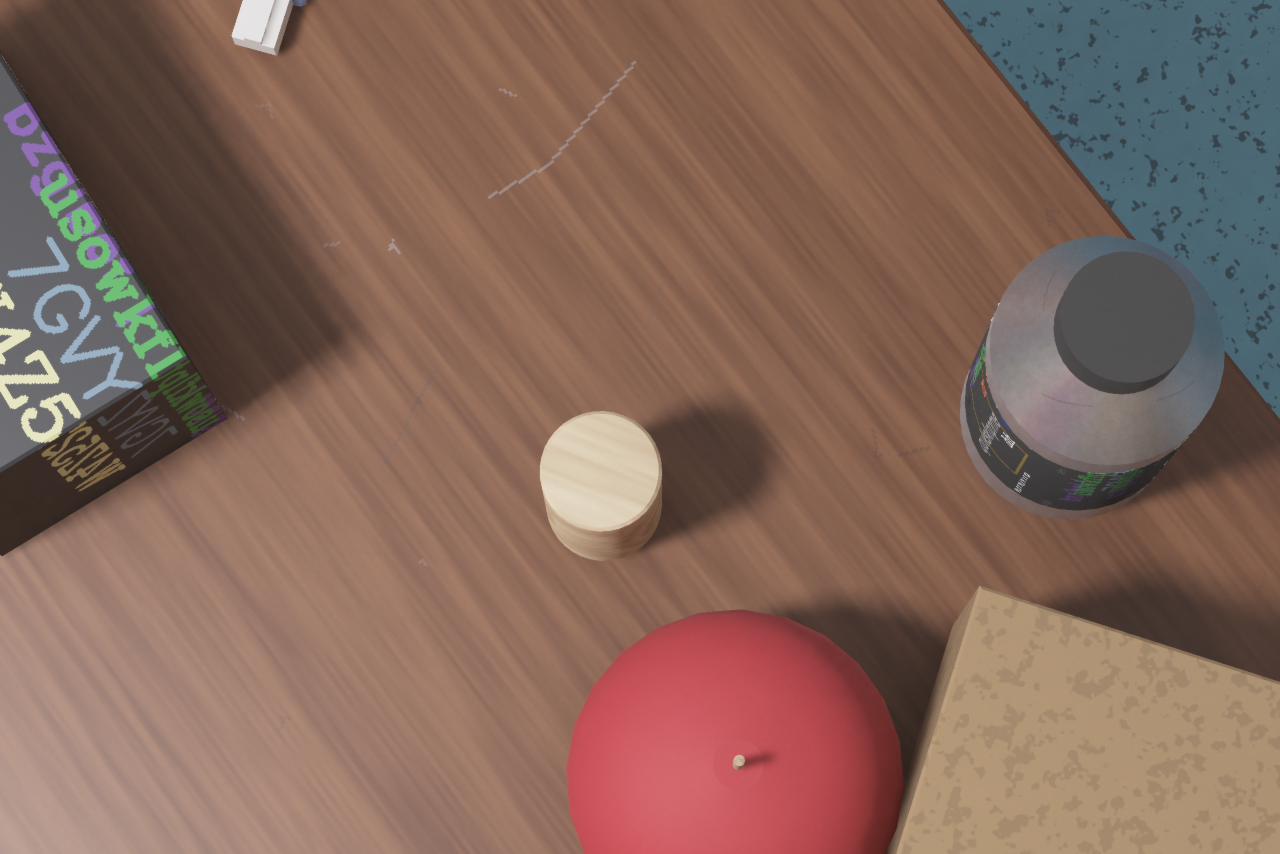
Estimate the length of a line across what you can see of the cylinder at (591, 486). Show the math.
Physical size: about 2.9 cm
Edges: (542, 486), (661, 486)
Size in pixels = 661 - 542 = 119 px
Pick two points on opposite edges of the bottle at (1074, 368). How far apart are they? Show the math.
Physical size: about 5.3 cm
Edges: (994, 315), (1183, 441)
Size in pixels = sqrt((1183 - 994)^2 + (441 - 315)^2) = 227 px
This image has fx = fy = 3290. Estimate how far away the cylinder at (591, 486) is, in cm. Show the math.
Distance = focal length * physical size / size in pixels = 3290 * 2.9 / 119 = 80.2 cm
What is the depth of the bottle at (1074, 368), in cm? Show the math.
Distance = focal length * physical size / size in pixels = 3290 * 5.3 / 227 = 76.8 cm
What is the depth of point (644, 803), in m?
0.756
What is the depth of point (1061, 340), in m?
0.737
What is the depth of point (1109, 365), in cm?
73.1
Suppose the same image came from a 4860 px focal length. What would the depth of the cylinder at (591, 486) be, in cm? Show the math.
Distance = focal length * physical size / size in pixels = 4860 * 2.9 / 119 = 118.4 cm
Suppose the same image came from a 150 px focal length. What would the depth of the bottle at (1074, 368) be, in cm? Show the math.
Distance = focal length * physical size / size in pixels = 150 * 5.3 / 227 = 3.5 cm
